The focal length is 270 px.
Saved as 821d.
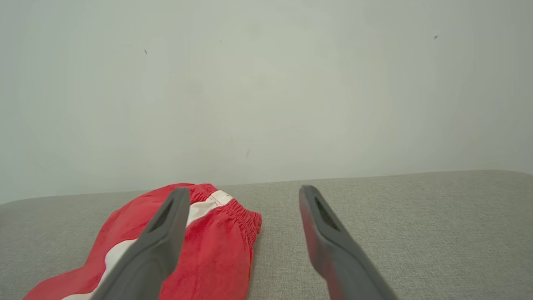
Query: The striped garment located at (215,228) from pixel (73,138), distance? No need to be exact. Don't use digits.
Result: sixty-two centimetres
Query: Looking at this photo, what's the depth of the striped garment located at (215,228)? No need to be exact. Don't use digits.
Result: twenty-three centimetres
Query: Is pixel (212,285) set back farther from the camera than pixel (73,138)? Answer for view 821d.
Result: no
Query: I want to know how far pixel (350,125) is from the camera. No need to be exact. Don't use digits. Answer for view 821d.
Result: sixty centimetres
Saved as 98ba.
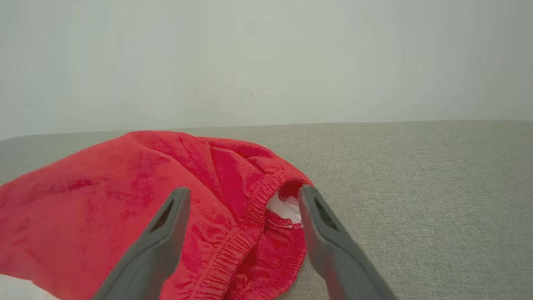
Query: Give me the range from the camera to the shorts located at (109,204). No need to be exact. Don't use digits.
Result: twenty centimetres
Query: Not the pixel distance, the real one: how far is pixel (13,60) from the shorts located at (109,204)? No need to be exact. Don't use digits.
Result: seventy centimetres
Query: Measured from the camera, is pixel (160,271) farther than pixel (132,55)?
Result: no
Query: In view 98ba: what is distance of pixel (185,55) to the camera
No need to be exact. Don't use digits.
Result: fifty-eight centimetres
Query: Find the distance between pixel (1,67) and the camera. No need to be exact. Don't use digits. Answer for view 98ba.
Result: sixty-five centimetres
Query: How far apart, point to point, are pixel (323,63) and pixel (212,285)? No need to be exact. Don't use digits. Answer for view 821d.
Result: forty-nine centimetres
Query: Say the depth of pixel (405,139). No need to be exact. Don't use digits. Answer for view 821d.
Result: sixty centimetres
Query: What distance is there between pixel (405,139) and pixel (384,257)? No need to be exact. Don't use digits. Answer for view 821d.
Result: forty centimetres
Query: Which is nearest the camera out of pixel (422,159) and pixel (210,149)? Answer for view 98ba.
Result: pixel (210,149)
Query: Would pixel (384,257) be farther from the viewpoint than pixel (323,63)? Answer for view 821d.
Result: no
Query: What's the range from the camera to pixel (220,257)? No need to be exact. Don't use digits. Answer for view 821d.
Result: twenty-one centimetres
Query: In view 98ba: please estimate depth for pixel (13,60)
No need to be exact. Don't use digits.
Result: sixty-four centimetres
